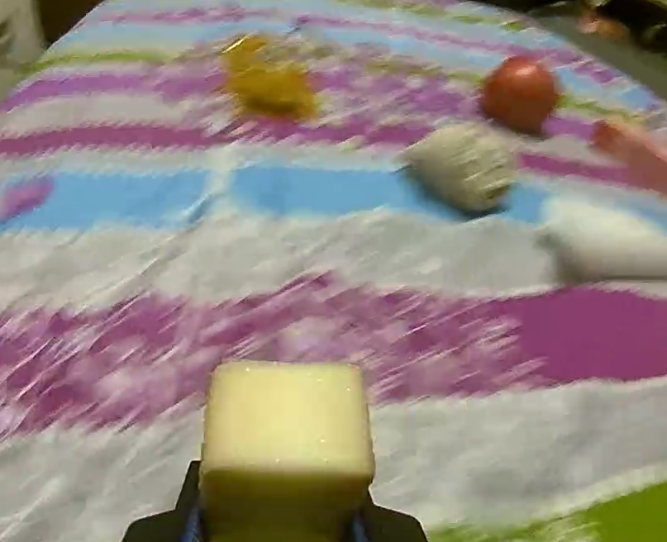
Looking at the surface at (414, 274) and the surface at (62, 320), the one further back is the surface at (414, 274).
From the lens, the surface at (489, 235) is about 27.0 cm away.
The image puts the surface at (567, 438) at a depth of 16.6 cm.
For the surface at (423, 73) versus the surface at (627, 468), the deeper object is the surface at (423, 73).
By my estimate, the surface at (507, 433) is 16.5 cm from the camera.
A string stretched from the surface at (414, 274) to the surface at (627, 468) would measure 12.6 cm.
